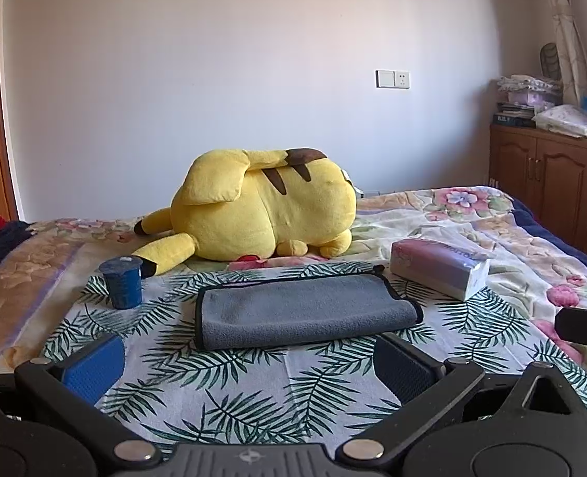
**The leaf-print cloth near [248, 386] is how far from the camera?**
381 millimetres

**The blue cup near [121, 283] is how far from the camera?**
515 millimetres

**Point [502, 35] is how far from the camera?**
1642 millimetres

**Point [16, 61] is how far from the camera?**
1375 millimetres

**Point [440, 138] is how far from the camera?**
1787 millimetres

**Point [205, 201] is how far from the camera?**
693 millimetres

